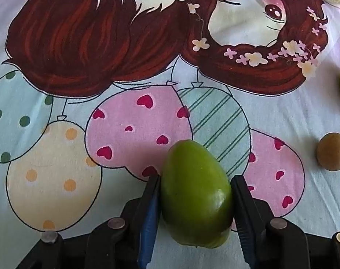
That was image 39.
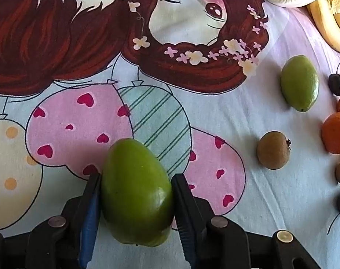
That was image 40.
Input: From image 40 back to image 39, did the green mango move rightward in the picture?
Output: yes
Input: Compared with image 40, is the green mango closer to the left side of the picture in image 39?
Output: no
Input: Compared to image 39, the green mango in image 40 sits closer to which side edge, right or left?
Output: left
